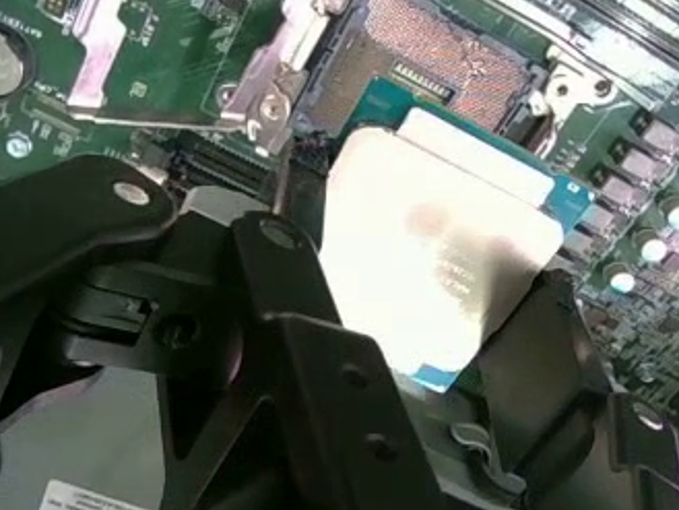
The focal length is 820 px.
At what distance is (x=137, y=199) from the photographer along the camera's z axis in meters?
0.107

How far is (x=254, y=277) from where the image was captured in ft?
0.340

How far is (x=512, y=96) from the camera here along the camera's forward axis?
0.240 meters

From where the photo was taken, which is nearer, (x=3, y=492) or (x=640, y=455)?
(x=640, y=455)

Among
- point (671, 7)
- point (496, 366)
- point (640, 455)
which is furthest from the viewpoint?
point (671, 7)

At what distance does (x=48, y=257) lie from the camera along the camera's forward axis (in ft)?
0.293

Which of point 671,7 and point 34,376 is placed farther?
point 671,7

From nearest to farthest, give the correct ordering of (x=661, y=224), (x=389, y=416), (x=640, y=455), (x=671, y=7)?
(x=389, y=416) → (x=640, y=455) → (x=671, y=7) → (x=661, y=224)

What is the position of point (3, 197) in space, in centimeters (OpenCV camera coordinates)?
(-3.9, -0.7, 9.5)

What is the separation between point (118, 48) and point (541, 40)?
4.78 inches

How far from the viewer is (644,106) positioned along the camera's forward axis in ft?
0.796

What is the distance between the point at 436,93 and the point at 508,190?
0.093 metres

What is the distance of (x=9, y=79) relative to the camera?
242mm

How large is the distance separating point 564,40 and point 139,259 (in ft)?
0.542

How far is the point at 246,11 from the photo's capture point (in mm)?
234

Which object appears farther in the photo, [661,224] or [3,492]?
[661,224]

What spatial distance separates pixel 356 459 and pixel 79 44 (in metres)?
0.199

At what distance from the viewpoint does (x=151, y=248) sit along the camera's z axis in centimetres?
10.7

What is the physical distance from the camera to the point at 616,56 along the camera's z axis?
0.771 feet

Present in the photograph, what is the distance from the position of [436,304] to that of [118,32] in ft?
0.450

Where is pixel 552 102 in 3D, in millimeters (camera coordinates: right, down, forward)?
(62, -44, 238)

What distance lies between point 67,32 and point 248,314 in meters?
0.170

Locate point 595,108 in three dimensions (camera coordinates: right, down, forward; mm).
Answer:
(76, -43, 244)
